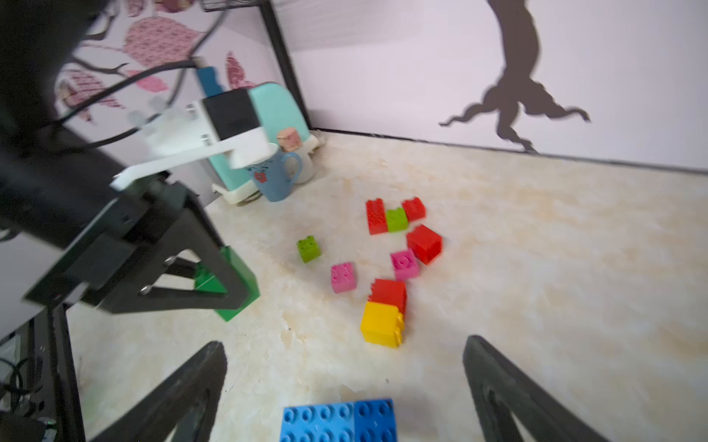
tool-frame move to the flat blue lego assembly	7 millimeters left, 144 millimeters down, 48 millimeters forward
